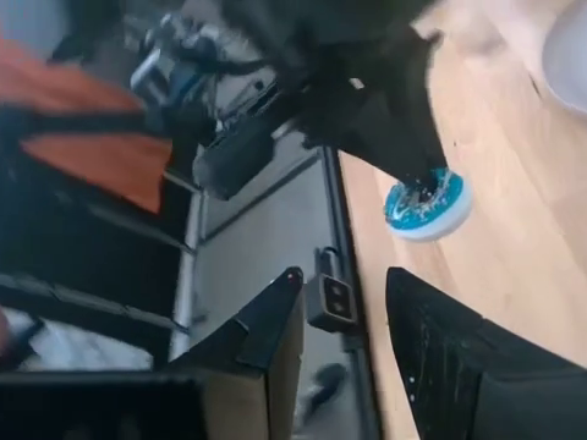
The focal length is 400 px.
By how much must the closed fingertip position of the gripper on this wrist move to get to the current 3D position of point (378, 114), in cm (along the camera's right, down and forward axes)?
(2.3, -6.8, 7.6)

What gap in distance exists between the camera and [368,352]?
37.8 cm

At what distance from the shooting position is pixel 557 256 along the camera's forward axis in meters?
0.289

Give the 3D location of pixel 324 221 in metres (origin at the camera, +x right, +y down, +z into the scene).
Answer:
(0.041, 0.002, 0.510)

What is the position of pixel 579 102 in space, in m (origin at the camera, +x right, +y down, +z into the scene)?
(0.240, -0.099, 0.317)

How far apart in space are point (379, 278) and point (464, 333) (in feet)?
1.154

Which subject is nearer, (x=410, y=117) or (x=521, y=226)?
(x=410, y=117)

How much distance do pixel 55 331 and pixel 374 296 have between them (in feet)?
6.551

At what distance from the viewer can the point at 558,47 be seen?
1.143 ft

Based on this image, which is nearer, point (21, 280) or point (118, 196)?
point (21, 280)

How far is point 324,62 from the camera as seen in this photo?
17.4 cm

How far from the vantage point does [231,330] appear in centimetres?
7.0

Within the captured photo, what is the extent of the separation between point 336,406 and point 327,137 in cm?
29.0

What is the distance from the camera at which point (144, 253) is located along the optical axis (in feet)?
8.025

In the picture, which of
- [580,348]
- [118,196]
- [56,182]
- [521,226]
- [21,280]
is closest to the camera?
[580,348]

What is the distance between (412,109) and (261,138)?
0.080 meters

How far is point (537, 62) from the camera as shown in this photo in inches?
14.71

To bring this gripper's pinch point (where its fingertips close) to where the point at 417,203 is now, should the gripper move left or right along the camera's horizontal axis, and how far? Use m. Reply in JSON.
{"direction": "right", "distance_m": 0.048}

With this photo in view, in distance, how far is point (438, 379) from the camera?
0.066 metres

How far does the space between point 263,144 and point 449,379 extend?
0.413 ft

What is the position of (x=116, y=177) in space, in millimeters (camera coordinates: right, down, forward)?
(-1115, -269, 2571)

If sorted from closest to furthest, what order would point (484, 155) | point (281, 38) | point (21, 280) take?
point (281, 38), point (484, 155), point (21, 280)

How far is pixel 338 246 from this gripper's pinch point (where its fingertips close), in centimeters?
36.1

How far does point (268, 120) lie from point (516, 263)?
24.7 centimetres

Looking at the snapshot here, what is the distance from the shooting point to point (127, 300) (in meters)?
2.233

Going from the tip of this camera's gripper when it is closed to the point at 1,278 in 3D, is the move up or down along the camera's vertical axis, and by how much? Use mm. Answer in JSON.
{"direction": "down", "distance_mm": 248}
